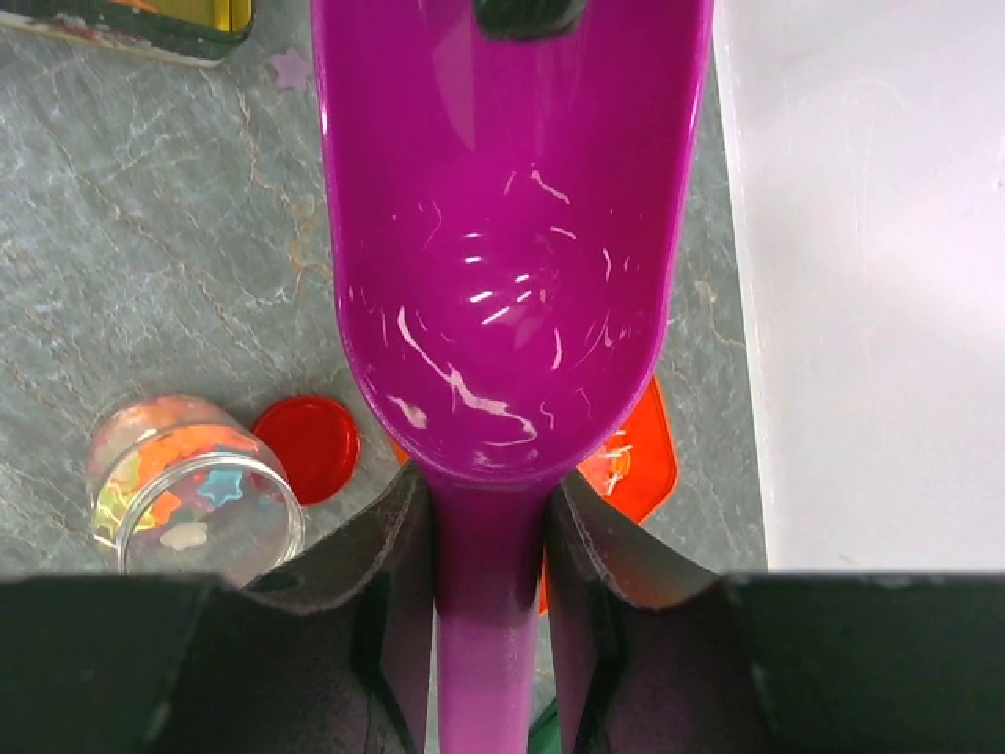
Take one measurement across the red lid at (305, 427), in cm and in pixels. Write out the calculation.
True size ~ 6.4 cm
Edge pixels: (285, 397), (343, 485)
Apparent size = sqrt((343 - 285)**2 + (485 - 397)**2) = 105 px
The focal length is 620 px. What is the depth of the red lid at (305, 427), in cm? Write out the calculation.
Distance = focal length * true size / apparent size = 620 * 6.4 / 105 = 37.8 cm
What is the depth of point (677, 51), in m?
0.088
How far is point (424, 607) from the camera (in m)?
0.102
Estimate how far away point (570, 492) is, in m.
0.112
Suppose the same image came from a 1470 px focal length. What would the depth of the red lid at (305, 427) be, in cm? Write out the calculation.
Distance = focal length * true size / apparent size = 1470 * 6.4 / 105 = 89.6 cm
